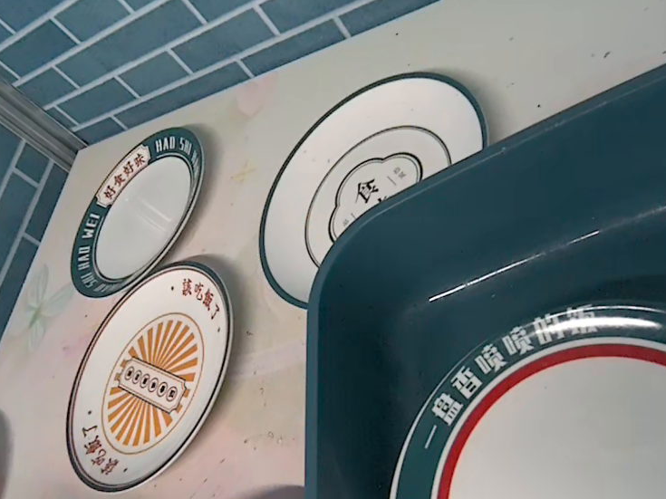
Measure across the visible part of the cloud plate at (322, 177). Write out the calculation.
True size ~ 17.8 cm
Edges: (262, 256), (456, 85)
Size in pixels = sqrt((456 - 262)**2 + (256 - 85)**2) = 259 px
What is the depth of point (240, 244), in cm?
51.3
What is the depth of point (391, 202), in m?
0.32
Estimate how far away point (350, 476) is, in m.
0.29
